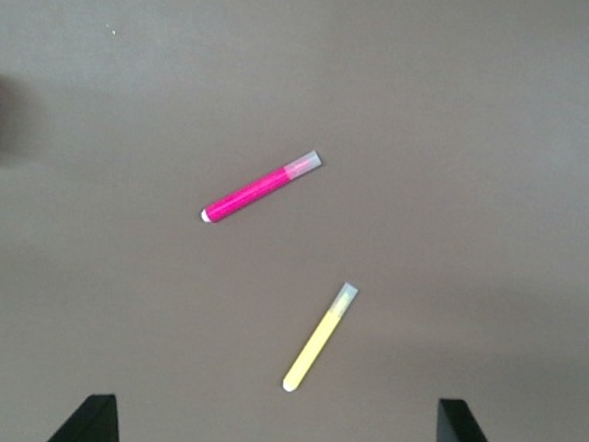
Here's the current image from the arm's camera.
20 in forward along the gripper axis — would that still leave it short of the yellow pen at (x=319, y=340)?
No.
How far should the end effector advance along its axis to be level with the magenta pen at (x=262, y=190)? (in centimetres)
39.5 cm.
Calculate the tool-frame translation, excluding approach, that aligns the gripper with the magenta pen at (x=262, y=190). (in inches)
Left 1.7 in, up 1.5 in.
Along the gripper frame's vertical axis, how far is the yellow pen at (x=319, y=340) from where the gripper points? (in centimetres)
Down 12.2 cm.
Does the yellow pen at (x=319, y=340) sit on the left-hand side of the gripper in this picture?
No.
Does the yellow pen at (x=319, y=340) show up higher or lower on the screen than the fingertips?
Higher.
